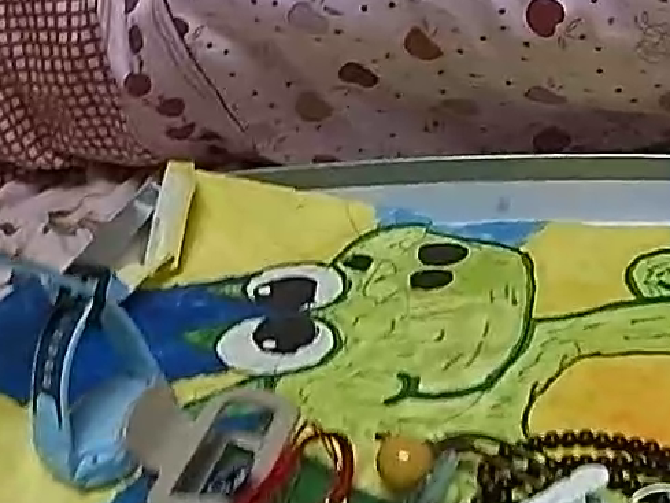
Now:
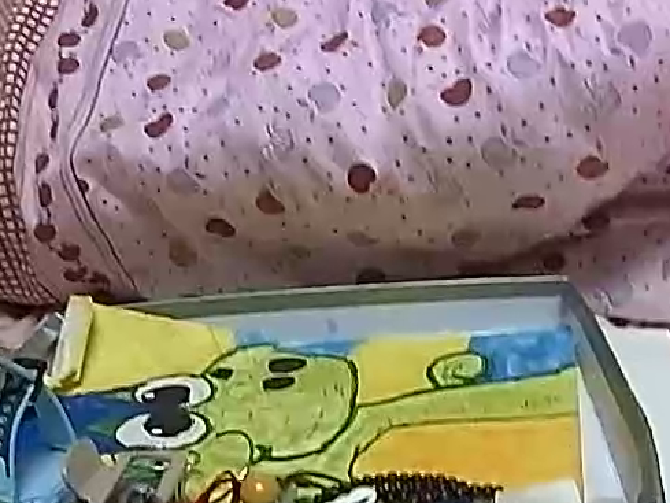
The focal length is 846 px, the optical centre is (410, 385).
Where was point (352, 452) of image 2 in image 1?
[528, 394]
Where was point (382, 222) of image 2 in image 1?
[572, 75]
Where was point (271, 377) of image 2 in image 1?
[422, 271]
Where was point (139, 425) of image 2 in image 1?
[247, 335]
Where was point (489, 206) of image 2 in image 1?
out of view
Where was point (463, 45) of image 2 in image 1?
out of view
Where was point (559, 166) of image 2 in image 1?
out of view
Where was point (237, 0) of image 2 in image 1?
out of view
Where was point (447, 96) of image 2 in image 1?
out of view
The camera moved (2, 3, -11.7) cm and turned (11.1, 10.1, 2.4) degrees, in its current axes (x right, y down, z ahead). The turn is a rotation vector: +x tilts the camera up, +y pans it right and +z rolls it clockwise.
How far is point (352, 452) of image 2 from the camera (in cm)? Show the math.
Same point in image 1: (528, 394)
Lens distortion: small
Corrected for the turn = (528, 394) rotated by (-11.1, -10.1, -2.4) degrees = (382, 558)
Disparity in y = 558 - 452 = 106 px
Pixels from centre = 558 - 385 = 173 px
Depth = (focal length × move down - pixels from centre × move ahead) / disparity = (846 × 3 - 173 × (-11.7)) / 106 = (2538 - (-2024.1)) / 106 = 4562.1 / 106 = 43.0 cm
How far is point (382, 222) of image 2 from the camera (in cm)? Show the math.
Same point in image 1: (572, 75)
Lens distortion: too large to triangulate
Estimated depth ≈ 51.7 cm
